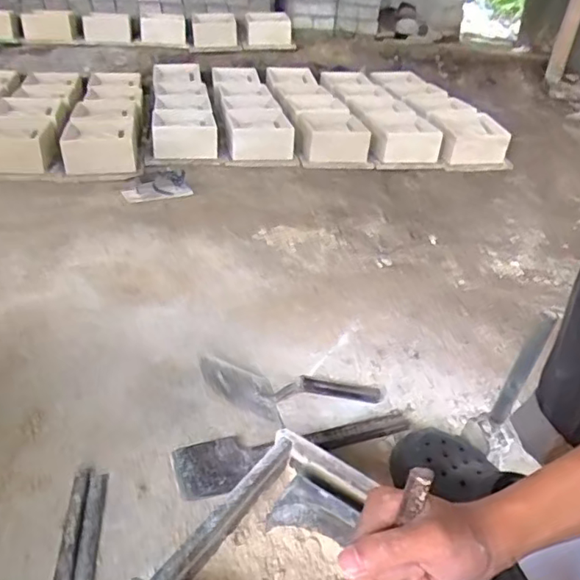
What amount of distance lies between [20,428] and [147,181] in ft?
2.662

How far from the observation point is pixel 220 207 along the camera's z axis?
148.1 centimetres

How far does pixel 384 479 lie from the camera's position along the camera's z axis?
748 mm

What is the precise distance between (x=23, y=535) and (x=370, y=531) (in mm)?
478

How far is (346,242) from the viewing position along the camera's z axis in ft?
4.518

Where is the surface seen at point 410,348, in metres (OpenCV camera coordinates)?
(0.218, 0.105, 0.986)

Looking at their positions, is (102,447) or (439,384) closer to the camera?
(102,447)

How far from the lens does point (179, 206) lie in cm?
142.2

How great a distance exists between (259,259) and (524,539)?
910 mm

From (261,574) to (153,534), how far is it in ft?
0.599

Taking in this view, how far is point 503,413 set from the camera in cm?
72.1

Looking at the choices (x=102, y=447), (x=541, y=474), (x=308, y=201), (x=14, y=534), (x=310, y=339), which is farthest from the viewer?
(x=308, y=201)

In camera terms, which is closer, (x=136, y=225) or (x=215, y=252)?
(x=215, y=252)

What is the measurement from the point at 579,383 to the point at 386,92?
7.343 feet

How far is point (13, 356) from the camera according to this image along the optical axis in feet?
2.846

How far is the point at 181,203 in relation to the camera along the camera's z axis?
4.724 ft

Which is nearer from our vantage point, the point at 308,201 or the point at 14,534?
the point at 14,534

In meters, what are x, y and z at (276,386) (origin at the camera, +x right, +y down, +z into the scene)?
(-0.021, 0.151, 0.853)

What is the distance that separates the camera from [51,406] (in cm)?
79.4

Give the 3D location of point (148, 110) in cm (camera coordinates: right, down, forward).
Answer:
(-58.3, -73.7, 224.8)

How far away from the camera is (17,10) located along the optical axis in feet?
6.674

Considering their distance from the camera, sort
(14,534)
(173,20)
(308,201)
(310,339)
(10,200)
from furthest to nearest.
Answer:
1. (173,20)
2. (308,201)
3. (10,200)
4. (310,339)
5. (14,534)

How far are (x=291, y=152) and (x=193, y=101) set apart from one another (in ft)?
1.514
